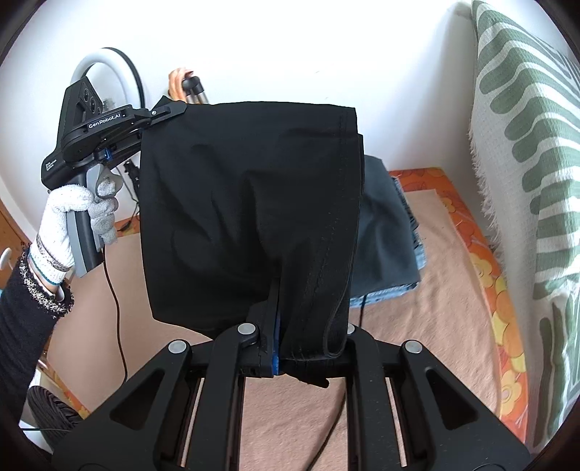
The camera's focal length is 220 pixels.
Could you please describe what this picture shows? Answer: A black cloth is held up between a black gripper at the bottom and another handheld gripper at the left, above a tan-covered surface with a stack of folded cloths on it.
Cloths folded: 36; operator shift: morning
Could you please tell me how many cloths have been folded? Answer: 36 cloths
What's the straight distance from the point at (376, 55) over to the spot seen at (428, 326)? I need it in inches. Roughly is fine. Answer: About 18 inches.
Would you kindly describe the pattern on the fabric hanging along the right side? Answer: It has wavy green bands on an off-white background.
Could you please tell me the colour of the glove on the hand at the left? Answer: The glove is white.
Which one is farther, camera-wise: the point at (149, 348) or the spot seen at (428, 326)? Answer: The point at (149, 348).
